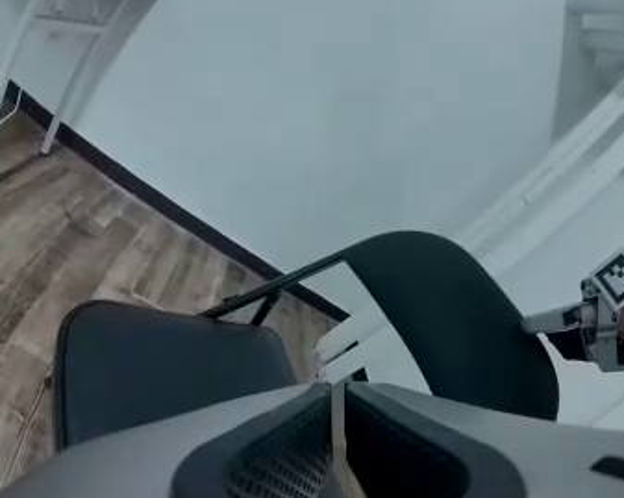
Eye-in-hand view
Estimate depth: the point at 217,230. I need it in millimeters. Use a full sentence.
From the lens, the point at 217,230 is about 1266 millimeters away.

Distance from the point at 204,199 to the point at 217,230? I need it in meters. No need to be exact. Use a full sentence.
A straight line from the point at 217,230 to the point at 204,199 would be 0.16 meters long.

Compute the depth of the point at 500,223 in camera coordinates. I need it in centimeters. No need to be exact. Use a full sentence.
The camera is separated from the point at 500,223 by 92 centimeters.

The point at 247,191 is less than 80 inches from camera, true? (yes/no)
Yes

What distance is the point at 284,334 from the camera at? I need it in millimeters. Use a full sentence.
From the viewpoint of this photo, the point at 284,334 is 1255 millimeters away.

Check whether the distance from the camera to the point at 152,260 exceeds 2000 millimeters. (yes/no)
No

